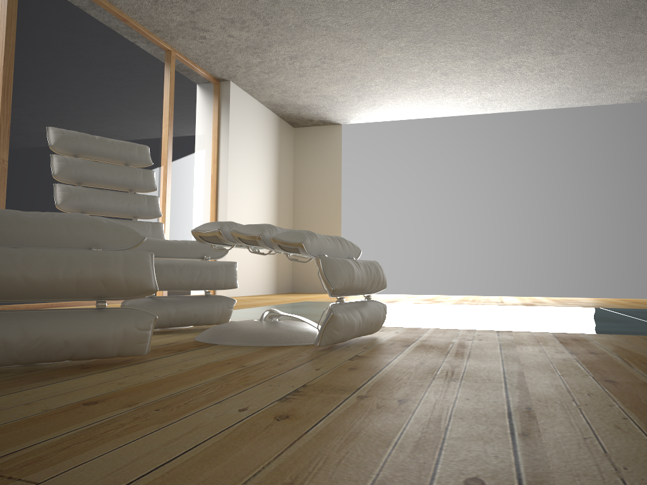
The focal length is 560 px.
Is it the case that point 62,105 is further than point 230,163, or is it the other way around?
point 230,163

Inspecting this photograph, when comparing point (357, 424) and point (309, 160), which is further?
point (309, 160)

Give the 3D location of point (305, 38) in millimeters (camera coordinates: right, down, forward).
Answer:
(-168, -1749, 5220)

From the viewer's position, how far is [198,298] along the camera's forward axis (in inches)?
96.5

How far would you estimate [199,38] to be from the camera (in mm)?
5239

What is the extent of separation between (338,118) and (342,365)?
6.63 m

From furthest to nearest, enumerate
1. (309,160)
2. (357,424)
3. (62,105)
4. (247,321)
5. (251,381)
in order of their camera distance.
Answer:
(309,160), (62,105), (247,321), (251,381), (357,424)

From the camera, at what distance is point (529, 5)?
14.9ft

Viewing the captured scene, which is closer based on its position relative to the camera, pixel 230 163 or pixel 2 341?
pixel 2 341

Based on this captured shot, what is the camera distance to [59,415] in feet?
3.07

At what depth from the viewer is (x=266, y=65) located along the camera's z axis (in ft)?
19.4

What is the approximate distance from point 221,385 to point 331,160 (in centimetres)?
708

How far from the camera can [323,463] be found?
2.32ft

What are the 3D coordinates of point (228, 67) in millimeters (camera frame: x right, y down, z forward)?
(-1016, -1686, 5981)

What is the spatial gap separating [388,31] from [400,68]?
3.02ft

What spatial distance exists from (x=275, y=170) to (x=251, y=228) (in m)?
5.79

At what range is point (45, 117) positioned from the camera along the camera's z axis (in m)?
3.93

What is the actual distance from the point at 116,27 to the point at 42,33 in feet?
2.87

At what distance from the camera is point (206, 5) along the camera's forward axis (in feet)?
15.1

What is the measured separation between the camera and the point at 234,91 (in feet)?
21.2

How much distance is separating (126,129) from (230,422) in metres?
4.34

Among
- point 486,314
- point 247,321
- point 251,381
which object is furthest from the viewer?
point 486,314

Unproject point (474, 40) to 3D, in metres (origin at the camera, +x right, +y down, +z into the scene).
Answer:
(1.41, -1.73, 5.23)
